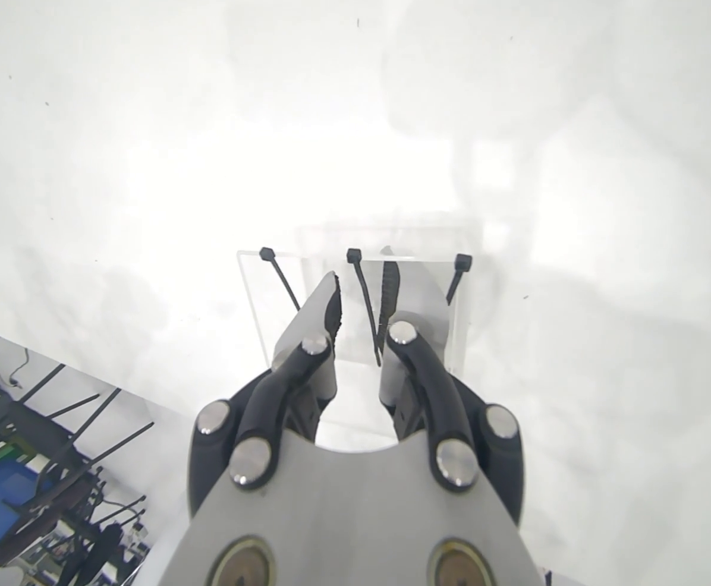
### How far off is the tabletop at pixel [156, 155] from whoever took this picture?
15.1 cm

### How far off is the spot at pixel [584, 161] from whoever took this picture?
9.2 cm

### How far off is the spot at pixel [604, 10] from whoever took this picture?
7.2 cm

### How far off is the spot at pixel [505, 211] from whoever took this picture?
10.9 cm

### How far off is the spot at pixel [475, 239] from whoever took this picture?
11.8 cm

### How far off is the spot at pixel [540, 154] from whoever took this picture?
9.6 cm

